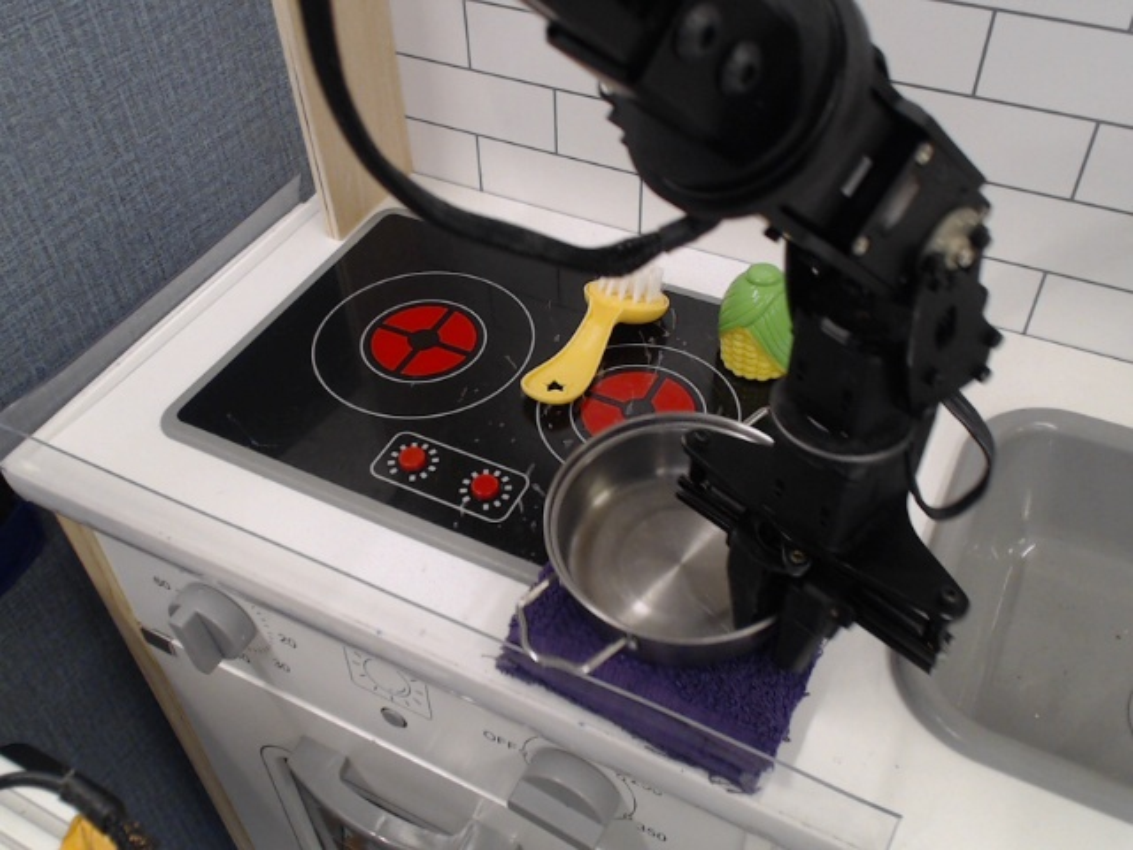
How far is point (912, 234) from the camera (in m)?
0.234
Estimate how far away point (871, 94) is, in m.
0.186
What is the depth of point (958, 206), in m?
0.238
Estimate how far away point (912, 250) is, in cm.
23.7
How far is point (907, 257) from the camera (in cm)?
23.8
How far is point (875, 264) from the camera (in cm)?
23.2
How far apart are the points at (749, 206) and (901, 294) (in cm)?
7.2
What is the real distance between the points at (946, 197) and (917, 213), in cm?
0.9
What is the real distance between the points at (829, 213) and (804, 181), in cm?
3.5
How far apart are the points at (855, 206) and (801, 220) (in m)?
0.018
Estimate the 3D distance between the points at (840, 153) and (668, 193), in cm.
3.3
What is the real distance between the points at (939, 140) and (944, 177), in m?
0.011
